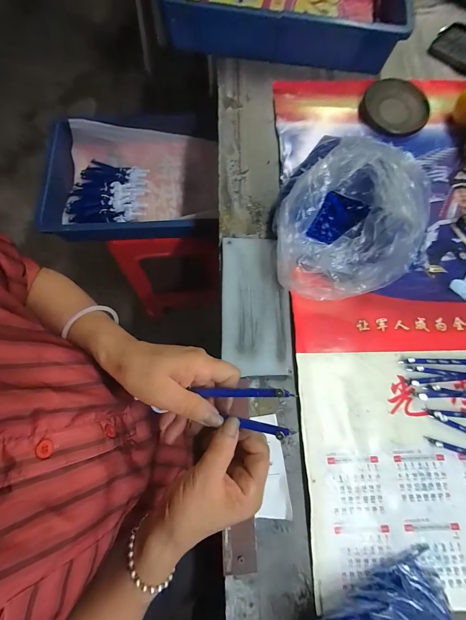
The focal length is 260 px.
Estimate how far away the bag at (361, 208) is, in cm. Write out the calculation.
Opposite edges: (348, 136), (348, 297)
Actual size ≈ 21.1 cm
Apparent size = 297 - 136 = 161 px
Distance = focal length * actual size / apparent size = 260 * 21.1 / 161 = 34.1 cm
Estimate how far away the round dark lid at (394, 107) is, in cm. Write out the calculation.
Opposite edges: (358, 109), (430, 109)
Actual size ≈ 12.6 cm
Apparent size = 430 - 358 = 72 px
Distance = focal length * actual size / apparent size = 260 * 12.6 / 72 = 45.5 cm
